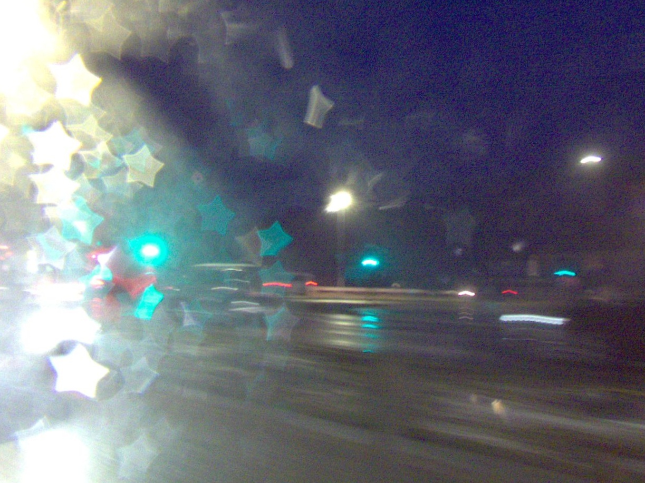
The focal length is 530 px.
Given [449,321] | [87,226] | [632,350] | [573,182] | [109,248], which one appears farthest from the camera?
[573,182]

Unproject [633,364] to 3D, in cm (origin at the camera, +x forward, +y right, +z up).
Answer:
(741, 429, -166)

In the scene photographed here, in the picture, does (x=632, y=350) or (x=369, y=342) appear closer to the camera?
(x=632, y=350)

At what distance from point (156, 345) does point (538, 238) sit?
90.1ft

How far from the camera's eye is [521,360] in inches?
336

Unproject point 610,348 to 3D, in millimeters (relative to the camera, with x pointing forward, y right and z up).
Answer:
(7589, 4083, -1482)

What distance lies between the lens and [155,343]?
9.77 m

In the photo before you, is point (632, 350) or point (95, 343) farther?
point (95, 343)

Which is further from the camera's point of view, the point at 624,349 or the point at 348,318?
the point at 348,318

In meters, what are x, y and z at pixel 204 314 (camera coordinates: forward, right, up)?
(14.04, -3.19, -1.93)

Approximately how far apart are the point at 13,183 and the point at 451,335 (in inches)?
854

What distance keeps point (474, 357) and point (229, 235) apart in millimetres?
7116

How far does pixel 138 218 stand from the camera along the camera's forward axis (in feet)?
90.4

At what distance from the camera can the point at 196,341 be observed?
10.1 m

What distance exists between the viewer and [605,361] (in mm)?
7602

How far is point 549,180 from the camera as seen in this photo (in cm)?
3135

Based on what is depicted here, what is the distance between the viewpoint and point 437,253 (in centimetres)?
7905

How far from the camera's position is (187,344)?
942 cm

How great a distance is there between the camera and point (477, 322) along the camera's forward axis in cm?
1643

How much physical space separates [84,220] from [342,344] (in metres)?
6.25

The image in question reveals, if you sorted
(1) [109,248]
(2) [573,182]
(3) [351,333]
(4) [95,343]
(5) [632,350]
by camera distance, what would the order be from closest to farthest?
1. (5) [632,350]
2. (4) [95,343]
3. (3) [351,333]
4. (1) [109,248]
5. (2) [573,182]

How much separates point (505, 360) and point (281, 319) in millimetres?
7142

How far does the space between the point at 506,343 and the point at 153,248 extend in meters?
21.3
